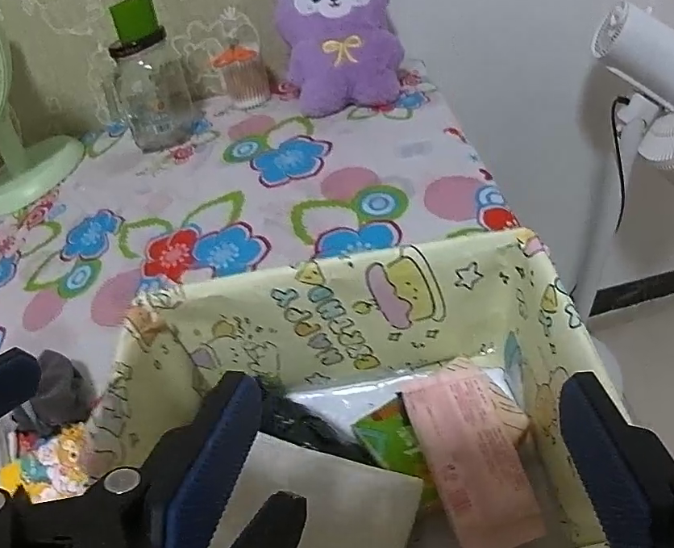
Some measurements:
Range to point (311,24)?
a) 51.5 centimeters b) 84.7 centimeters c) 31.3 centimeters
a) 51.5 centimeters
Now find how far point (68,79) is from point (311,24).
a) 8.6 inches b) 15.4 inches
b) 15.4 inches
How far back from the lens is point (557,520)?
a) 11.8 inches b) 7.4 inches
b) 7.4 inches
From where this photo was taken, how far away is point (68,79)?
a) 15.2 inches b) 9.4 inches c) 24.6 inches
c) 24.6 inches
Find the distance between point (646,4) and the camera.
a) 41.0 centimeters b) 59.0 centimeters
b) 59.0 centimeters
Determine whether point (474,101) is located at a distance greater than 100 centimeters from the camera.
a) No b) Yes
a) No
